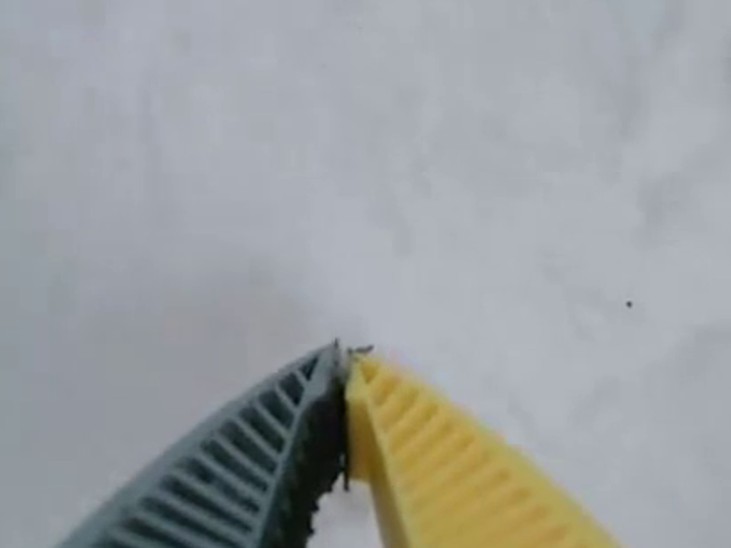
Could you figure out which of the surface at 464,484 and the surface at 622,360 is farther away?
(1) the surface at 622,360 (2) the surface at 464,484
(1)
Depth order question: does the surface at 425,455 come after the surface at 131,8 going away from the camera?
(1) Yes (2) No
(2)
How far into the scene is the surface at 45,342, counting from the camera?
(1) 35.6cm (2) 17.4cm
(2)
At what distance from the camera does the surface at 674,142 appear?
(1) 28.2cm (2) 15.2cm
(2)
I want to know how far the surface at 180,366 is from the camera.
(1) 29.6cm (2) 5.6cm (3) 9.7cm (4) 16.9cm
(4)
